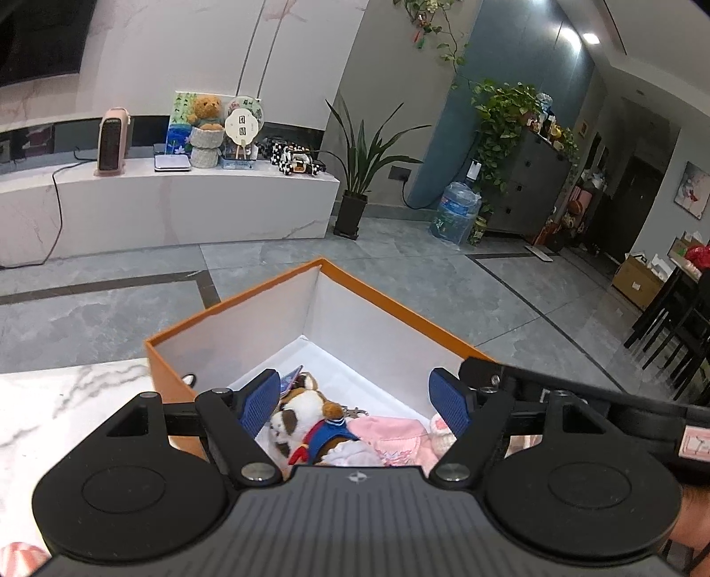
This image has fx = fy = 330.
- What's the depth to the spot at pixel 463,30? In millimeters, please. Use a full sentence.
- The distance from the camera to the spot at pixel 463,30 is 1484 mm.
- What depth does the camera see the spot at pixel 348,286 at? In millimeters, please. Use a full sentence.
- Seen from the camera, the spot at pixel 348,286 lies at a depth of 348 mm.
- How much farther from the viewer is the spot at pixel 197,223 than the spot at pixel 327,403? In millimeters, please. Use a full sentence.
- The additional distance from the camera to the spot at pixel 197,223, beyond the spot at pixel 327,403, is 967 mm.
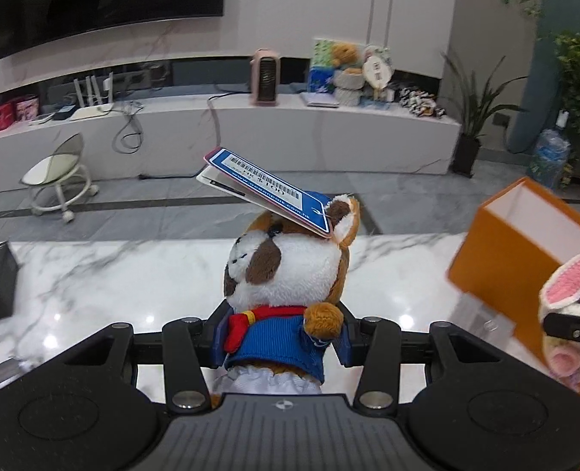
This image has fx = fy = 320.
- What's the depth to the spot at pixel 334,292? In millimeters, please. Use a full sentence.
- The distance from the camera to the spot at pixel 334,292 is 126 mm.
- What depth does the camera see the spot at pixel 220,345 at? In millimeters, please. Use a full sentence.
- Seen from the camera, the spot at pixel 220,345 lies at a depth of 103 mm.
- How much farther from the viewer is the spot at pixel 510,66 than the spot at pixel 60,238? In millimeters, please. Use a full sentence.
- The additional distance from the camera to the spot at pixel 510,66, beyond the spot at pixel 60,238, is 519 mm.
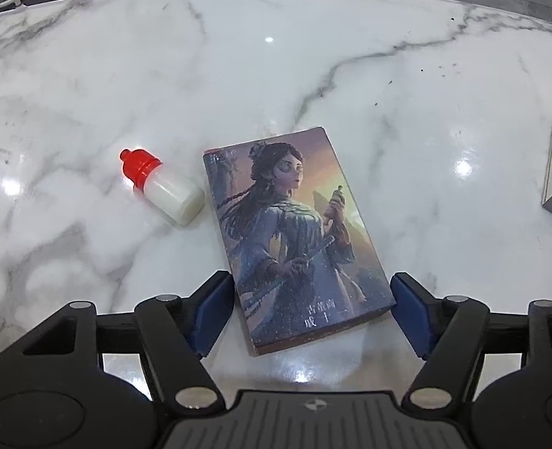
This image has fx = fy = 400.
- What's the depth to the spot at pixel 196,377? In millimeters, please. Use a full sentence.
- The distance from the camera to the spot at pixel 196,377 is 72 mm.
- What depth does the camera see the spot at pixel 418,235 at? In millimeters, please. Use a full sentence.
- Seen from the camera, the spot at pixel 418,235 lies at a depth of 187 mm.
